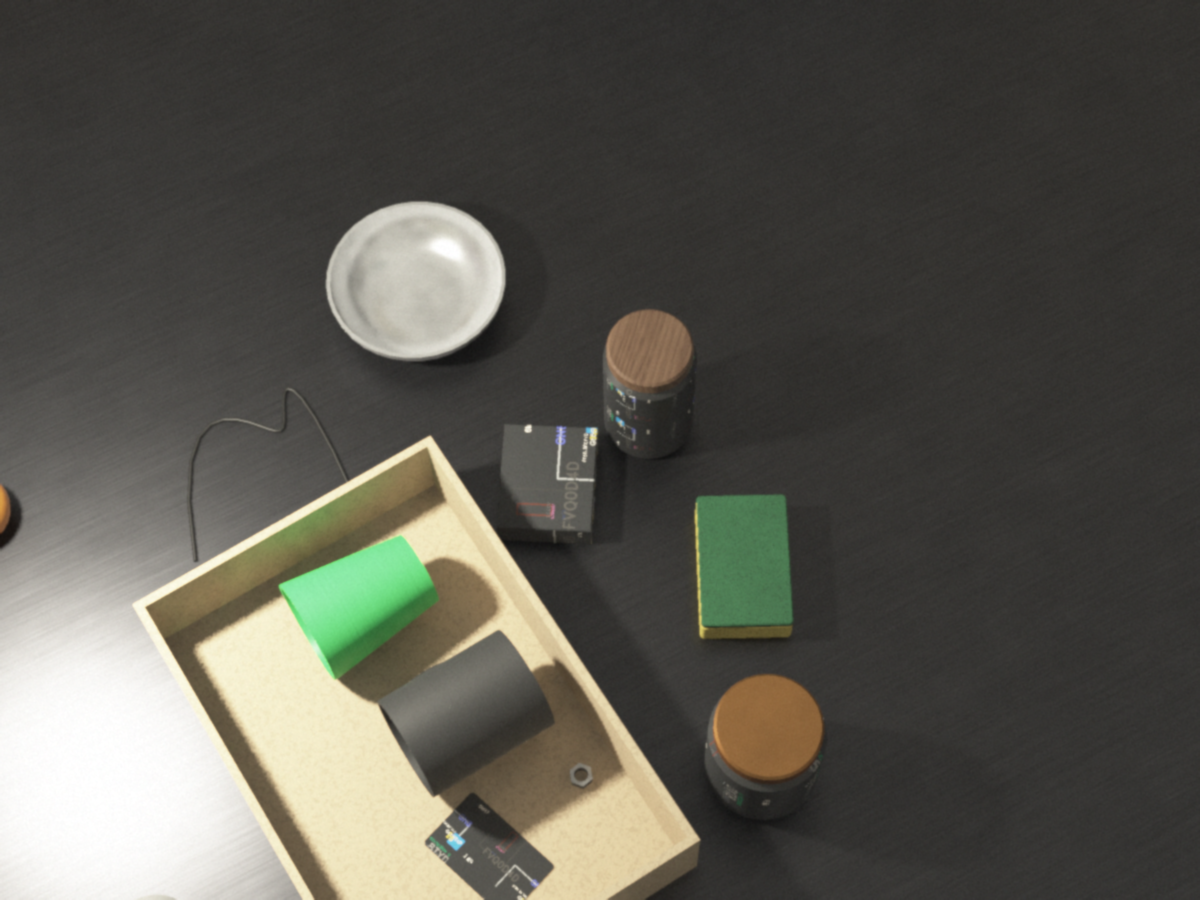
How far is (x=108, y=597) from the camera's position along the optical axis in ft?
5.513

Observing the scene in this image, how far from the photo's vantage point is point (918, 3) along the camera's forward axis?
1916 mm

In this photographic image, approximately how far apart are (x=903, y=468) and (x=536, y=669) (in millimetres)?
342

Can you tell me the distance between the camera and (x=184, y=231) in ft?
5.980

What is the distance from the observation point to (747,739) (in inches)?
59.85

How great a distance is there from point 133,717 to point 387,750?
0.655 feet

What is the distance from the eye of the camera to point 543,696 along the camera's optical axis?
1.554 metres

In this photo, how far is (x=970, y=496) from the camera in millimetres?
1709

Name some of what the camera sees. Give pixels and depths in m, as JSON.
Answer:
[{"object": "nut", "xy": [576, 770], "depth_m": 1.608}, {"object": "sponge", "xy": [743, 566], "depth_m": 1.653}]

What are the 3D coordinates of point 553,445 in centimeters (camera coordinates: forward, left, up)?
(170.3, 3.7, 0.4)

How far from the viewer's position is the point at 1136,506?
5.590ft

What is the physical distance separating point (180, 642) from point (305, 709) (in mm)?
115

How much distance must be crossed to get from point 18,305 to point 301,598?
1.349 feet

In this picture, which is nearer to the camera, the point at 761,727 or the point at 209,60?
the point at 761,727

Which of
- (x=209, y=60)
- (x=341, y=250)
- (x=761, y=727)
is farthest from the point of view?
(x=209, y=60)

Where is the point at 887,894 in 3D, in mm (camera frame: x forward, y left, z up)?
(1573, -213, -330)

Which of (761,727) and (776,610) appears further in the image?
(776,610)

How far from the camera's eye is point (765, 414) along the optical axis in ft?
5.716
